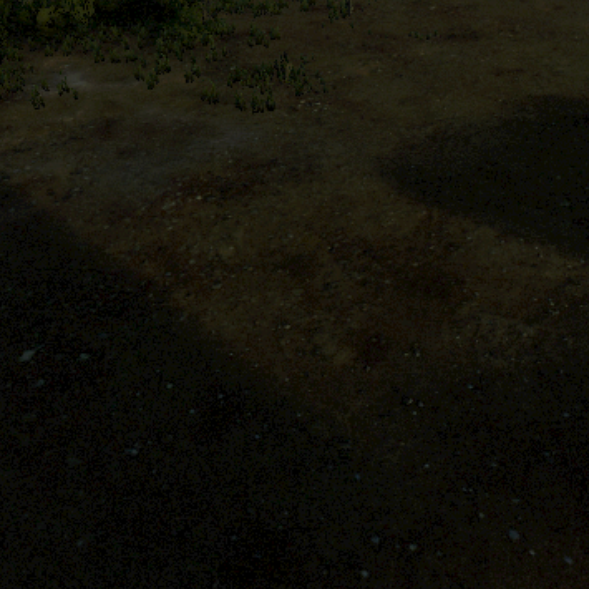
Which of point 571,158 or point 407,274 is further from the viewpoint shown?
point 571,158

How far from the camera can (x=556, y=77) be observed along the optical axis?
1250 cm

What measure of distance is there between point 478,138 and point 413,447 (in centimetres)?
712

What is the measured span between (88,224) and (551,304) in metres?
6.89

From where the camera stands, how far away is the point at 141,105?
1282 centimetres

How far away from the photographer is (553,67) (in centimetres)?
1300

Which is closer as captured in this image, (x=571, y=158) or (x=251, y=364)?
(x=251, y=364)

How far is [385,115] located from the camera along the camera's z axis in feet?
37.4

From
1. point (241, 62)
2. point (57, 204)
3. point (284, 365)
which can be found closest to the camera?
point (284, 365)

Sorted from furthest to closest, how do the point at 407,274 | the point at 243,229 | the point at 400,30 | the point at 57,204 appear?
the point at 400,30, the point at 57,204, the point at 243,229, the point at 407,274

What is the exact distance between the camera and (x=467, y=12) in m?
17.0

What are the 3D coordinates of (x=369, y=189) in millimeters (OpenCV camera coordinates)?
(1215, -1706, 8828)

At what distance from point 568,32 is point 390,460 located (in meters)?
14.6

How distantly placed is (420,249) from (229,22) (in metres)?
14.2

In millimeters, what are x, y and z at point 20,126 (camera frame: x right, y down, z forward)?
(-6313, -3845, 12149)

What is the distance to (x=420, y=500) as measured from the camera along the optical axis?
4.61 meters

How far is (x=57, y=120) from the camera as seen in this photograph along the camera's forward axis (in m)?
12.4

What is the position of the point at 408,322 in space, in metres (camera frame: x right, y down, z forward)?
(1.38, 0.35, 6.47)

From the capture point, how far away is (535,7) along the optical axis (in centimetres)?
1704

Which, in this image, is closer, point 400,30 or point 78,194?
point 78,194

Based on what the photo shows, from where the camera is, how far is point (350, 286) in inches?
276

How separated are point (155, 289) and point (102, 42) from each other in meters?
13.9

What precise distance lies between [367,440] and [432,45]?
13.0 metres
